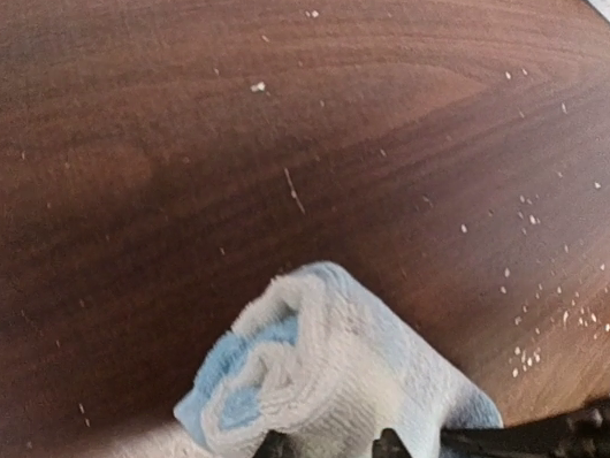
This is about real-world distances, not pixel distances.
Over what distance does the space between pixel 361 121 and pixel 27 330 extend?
0.513 ft

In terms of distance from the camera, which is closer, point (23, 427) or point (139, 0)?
point (23, 427)

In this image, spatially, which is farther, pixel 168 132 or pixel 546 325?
pixel 546 325

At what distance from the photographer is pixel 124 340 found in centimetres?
12.2

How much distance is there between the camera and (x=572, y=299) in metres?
0.220

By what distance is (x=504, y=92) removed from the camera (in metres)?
0.203

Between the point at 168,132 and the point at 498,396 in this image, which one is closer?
the point at 168,132

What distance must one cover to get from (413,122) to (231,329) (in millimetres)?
123

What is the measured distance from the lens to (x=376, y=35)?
16.9 cm

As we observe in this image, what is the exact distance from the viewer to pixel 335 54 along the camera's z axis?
160mm

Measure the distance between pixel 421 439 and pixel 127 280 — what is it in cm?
12.0

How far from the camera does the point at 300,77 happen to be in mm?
153

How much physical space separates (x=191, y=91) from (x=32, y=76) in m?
0.063

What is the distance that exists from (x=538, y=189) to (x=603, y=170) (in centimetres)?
11.1

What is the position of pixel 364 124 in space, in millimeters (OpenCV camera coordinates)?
(25, -45, 163)

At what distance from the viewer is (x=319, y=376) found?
100 millimetres

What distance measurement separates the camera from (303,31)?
0.508 feet

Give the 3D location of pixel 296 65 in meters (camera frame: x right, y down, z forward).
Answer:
(-0.004, -0.069, 0.153)

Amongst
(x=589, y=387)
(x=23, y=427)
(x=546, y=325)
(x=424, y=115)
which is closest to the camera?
(x=23, y=427)

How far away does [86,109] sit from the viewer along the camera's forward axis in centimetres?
12.1

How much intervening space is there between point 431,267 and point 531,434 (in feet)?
0.286

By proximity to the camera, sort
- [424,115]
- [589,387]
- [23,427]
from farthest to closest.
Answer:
[589,387], [424,115], [23,427]

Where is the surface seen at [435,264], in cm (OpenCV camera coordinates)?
(6.1, 1.6, 17.3)
